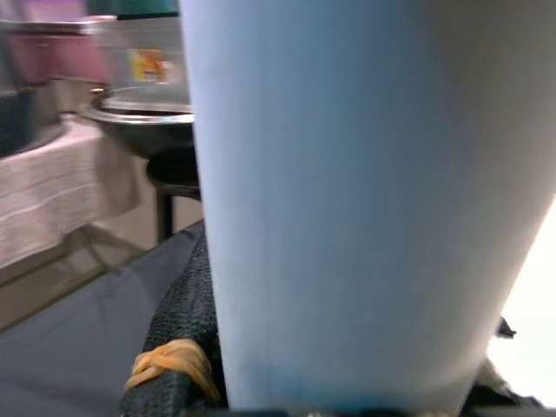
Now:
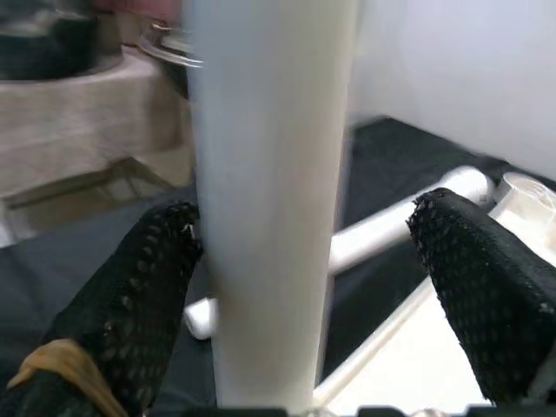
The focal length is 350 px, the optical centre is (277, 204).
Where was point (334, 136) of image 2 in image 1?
moved
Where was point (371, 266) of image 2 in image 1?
hidden
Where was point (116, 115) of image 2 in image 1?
[65, 186]
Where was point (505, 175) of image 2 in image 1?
hidden
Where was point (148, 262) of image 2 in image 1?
on the gripper
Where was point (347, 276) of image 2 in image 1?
hidden
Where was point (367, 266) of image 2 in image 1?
hidden
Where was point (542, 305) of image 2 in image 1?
on the gripper
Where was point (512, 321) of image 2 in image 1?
on the gripper
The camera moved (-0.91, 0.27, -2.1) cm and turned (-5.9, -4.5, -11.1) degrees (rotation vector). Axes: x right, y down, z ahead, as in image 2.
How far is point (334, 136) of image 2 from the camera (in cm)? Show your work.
Match in image 1: it moved, so can't triangulate
Depth by eye ≈ 7.8 cm
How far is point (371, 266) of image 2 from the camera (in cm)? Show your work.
Match in image 1: hidden, so can't triangulate
Depth by eye ≈ 35.8 cm
